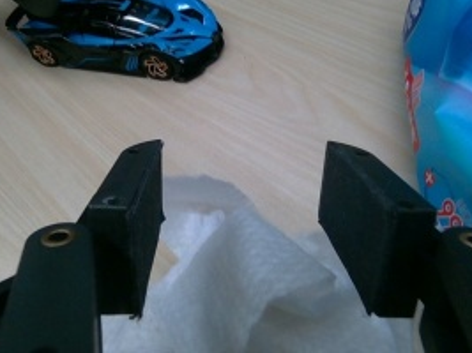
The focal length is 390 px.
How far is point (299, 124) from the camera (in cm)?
21.2
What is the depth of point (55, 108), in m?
0.250
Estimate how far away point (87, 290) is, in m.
0.054
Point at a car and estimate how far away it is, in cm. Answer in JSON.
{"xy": [149, 36], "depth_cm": 24.9}
